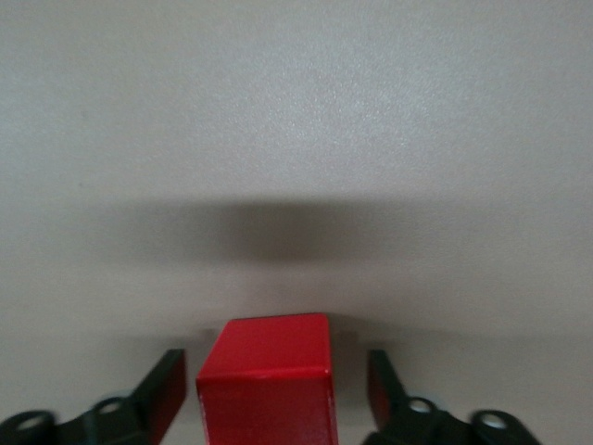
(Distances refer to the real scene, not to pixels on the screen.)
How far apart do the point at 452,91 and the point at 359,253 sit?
81mm

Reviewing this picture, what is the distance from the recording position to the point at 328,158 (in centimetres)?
15.9

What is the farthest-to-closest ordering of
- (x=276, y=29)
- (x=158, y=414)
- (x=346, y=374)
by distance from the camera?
(x=346, y=374) > (x=276, y=29) > (x=158, y=414)

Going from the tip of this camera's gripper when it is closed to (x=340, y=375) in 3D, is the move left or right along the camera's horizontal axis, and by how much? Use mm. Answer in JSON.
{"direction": "right", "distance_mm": 31}

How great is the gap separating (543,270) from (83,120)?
0.722ft

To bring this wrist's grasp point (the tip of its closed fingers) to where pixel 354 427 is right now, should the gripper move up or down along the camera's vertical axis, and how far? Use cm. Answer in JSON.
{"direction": "down", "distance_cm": 4.0}

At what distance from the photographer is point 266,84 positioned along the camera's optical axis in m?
0.154

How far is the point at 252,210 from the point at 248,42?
72 millimetres

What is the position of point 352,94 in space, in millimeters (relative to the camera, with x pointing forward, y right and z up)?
(154, 23, 57)

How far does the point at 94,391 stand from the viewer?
7.15 inches

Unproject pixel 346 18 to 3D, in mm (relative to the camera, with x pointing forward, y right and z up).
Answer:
(149, 20, 87)

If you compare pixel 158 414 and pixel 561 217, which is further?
pixel 561 217

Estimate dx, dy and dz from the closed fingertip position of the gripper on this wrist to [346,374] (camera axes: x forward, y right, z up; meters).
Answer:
(0.012, 0.033, -0.011)

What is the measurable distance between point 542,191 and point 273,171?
120 mm

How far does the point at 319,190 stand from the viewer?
0.530 ft

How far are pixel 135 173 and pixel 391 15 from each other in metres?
0.130

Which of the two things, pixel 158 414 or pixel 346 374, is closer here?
pixel 158 414

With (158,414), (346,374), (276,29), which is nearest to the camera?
(158,414)

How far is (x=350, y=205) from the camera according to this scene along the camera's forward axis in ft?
0.532

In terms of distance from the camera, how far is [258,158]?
16.0cm

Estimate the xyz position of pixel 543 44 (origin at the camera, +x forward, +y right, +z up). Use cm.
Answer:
(14.9, 10.2, 7.6)

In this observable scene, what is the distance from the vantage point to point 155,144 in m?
0.160

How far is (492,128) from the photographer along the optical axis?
15.5 centimetres

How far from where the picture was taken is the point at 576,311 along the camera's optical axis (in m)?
0.168

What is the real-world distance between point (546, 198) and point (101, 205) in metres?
0.202

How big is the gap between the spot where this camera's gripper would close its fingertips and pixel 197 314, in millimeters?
44
